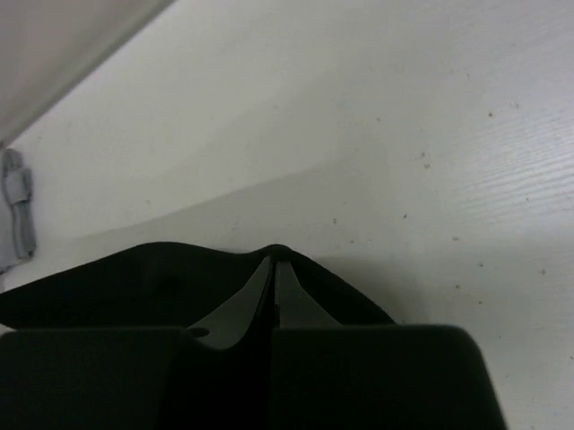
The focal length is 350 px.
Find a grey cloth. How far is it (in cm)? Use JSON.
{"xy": [16, 227], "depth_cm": 55.7}
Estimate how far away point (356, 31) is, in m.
0.257
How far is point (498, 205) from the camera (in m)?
0.207
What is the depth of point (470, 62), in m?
0.215
